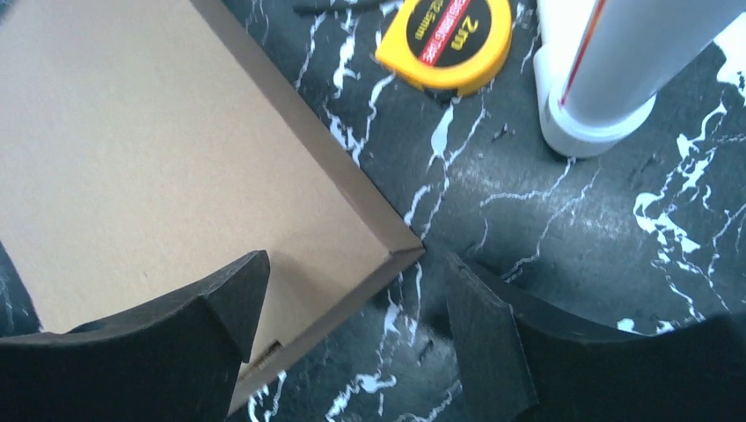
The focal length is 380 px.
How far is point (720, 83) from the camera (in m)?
0.161
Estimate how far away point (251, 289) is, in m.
0.127
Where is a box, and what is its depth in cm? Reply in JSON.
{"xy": [177, 167], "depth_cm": 17.9}
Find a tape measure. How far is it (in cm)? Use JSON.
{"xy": [443, 46], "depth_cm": 17.9}
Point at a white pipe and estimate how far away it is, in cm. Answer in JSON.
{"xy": [604, 66], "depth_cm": 9.2}
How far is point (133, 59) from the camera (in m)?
0.189
